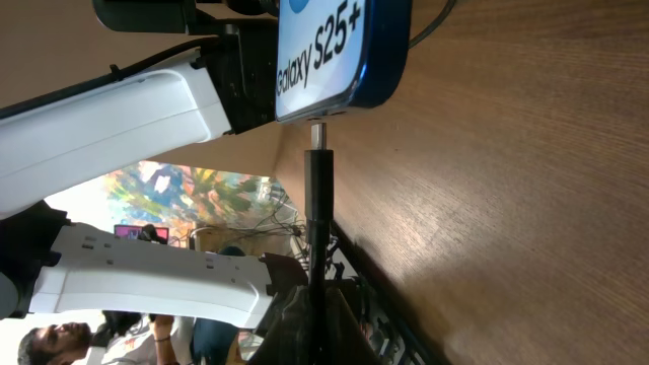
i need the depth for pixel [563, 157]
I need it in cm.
It's roughly 25.7 cm from the lens.

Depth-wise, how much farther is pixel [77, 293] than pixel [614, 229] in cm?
5.0 cm.

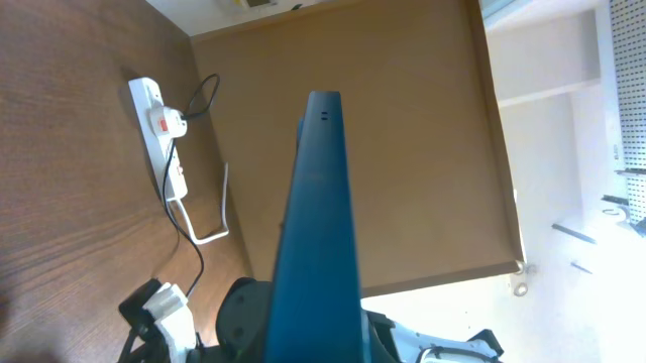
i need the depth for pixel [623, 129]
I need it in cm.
It's roughly 185.6 cm from the lens.

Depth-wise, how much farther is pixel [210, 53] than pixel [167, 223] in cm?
36.6 cm.

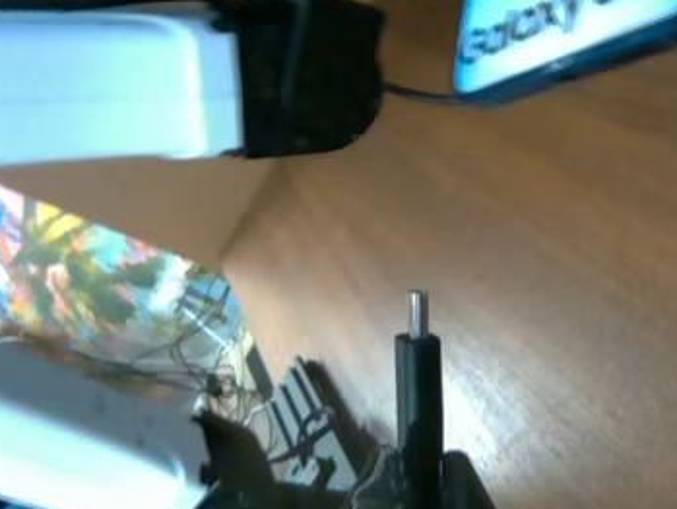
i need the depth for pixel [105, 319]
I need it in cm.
It's roughly 271.1 cm from the lens.

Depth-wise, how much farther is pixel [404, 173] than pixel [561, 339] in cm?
22.9 cm.

